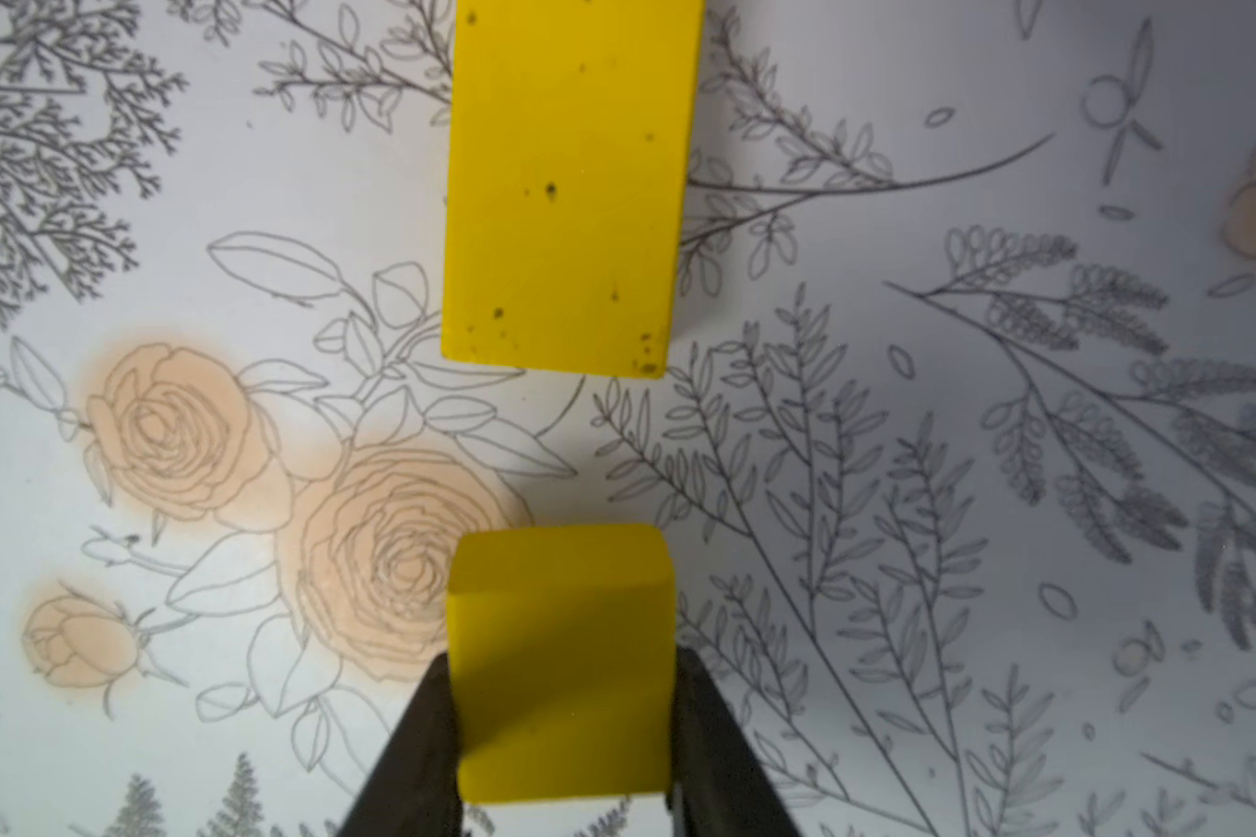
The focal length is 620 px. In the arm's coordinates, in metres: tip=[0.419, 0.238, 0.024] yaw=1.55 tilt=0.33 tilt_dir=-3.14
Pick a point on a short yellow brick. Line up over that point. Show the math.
Short yellow brick: at (560, 694)
Where the gripper would land: (562, 687)
Gap right in the picture ≈ 0.000 m
Gap up in the picture ≈ 0.007 m
Picture right, in the arm's axes = (cos(yaw), sin(yaw)) = (cos(1.55), sin(1.55)) = (0.021, 1.000)
Picture up, in the arm's axes = (-sin(yaw), cos(yaw)) = (-1.000, 0.021)
Move = gap right · picture right + gap up · picture up = 0.000 · (0.021, 1.000) + 0.007 · (-1.000, 0.021) = (-0.007, 0.000) m
Goal = tip + move = (0.419, 0.238) + (-0.007, 0.000) = (0.412, 0.238) m
Length of the move = √((-0.007)² + 0.000²) = 0.007 m
Already lined up (within 0.02 m)? 0.007 < 0.02, so yes
